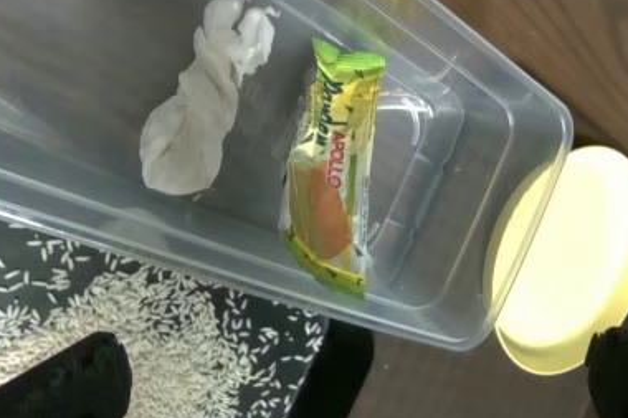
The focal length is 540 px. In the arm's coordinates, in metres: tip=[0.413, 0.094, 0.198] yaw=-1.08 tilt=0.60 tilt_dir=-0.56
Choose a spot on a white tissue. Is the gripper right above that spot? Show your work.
White tissue: at (190, 121)
Going straight down, the gripper lands at: (155, 185)
Offset right in the picture ≈ 0.017 m
Offset up in the picture ≈ 0.028 m
Picture right, in the arm's axes = (cos(yaw), sin(yaw)) = (cos(-1.08), sin(-1.08)) = (0.471, -0.882)
Picture up, in the arm's axes = (-sin(yaw), cos(yaw)) = (0.882, 0.471)
Move = offset right × picture right + offset up × picture up = 0.017 × (0.471, -0.882) + 0.028 × (0.882, 0.471) = (0.033, -0.002) m
Goal = tip + move = (0.413, 0.094) + (0.033, -0.002) = (0.446, 0.092) m
Distance to move = √(0.033² + (-0.002)²) = 0.033 m
Lined up (within 0.02 m)? 0.033 ≥ 0.02, so no
